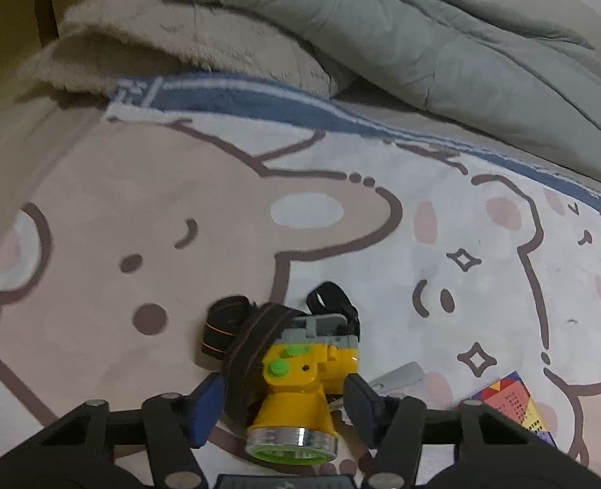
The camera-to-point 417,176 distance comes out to 35.1 cm.
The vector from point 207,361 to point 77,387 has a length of 9.0 cm.
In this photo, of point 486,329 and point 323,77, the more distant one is point 323,77.
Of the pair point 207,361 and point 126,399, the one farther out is point 207,361.
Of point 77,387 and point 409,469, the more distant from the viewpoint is point 77,387.
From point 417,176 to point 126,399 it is 33.6 cm.
